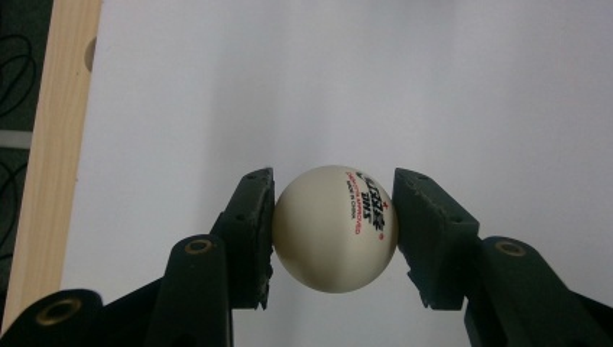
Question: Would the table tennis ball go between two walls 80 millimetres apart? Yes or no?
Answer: yes

